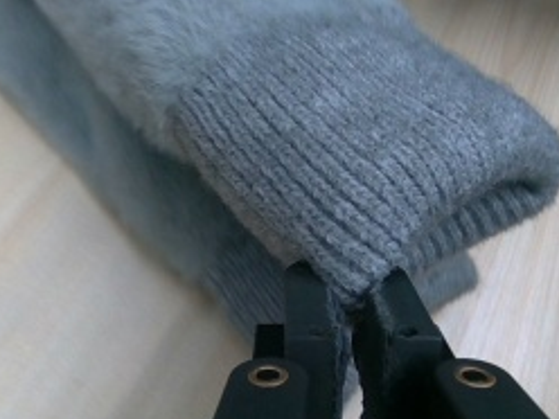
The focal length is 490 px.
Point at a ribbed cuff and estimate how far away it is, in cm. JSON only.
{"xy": [361, 143], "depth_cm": 10.7}
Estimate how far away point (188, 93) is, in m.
0.134
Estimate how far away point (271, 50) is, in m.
0.136
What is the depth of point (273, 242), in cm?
11.5
